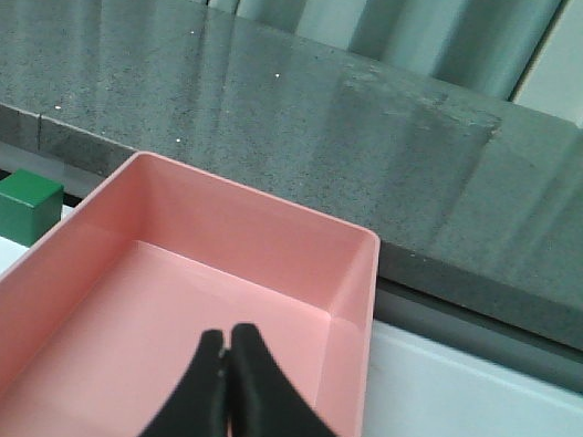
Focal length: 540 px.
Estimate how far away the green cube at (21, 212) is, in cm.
51.7
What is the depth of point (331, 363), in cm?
45.2
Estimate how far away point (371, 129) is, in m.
0.736
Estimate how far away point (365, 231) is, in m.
0.492
